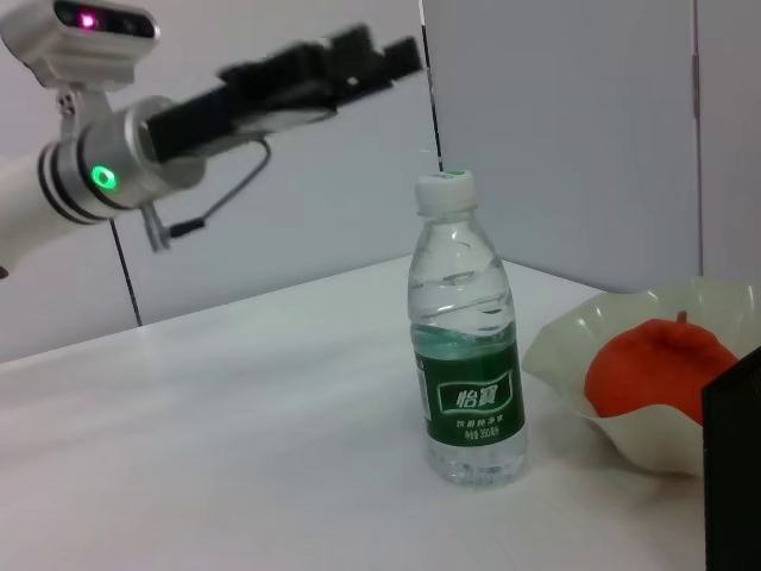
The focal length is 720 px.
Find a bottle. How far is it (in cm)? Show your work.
Location: (458, 294)
Edges: (444, 172), (482, 484)
Apparent size = sqrt((482 - 444)^2 + (484 - 172)^2) = 314 px
Actual size ≈ 17.9 cm
Depth = focal length * actual size / apparent size = 720 * 17.9 / 314 = 41.0 cm
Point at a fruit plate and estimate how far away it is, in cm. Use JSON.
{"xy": [659, 439], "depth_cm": 36.9}
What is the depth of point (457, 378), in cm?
39.4
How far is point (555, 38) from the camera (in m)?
0.677
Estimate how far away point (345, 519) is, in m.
0.410
